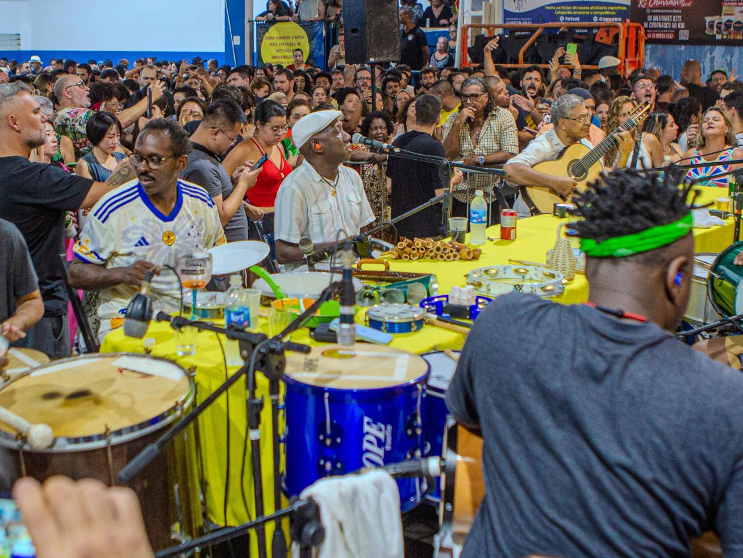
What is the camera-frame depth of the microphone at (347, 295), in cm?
338.3
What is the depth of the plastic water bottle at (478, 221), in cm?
588.3
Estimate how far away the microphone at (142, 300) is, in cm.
298.2
